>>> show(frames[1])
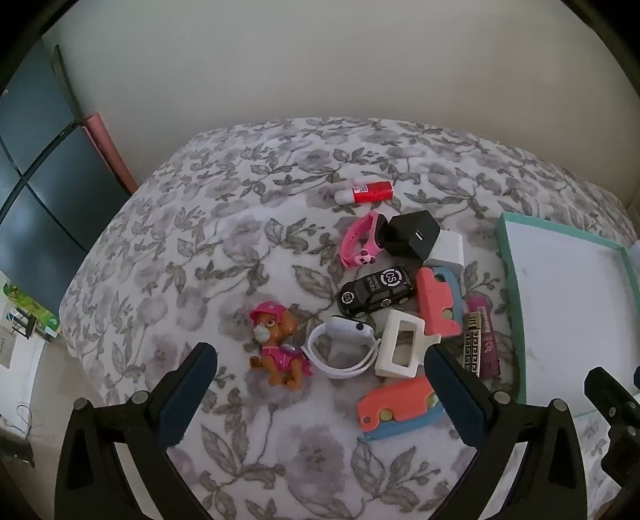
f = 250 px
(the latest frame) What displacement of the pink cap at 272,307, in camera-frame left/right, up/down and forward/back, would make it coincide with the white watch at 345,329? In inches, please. 2.4 inches to the right, 0.6 inches down, 0.8 inches back
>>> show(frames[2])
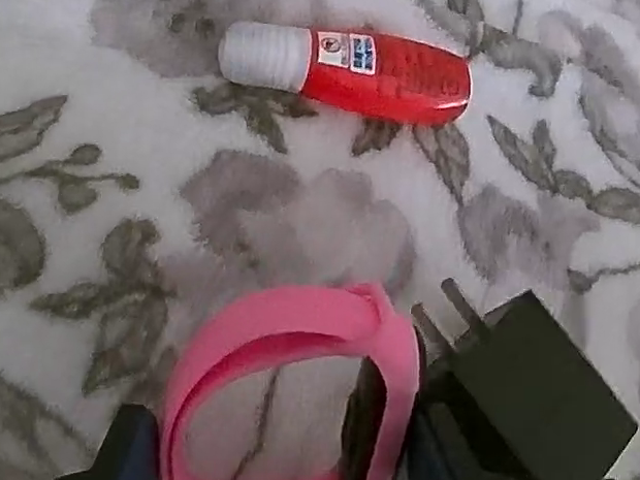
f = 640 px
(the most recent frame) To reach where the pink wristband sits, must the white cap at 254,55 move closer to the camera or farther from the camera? closer
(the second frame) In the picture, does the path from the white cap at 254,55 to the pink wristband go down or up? down
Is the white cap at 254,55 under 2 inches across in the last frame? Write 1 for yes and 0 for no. 1
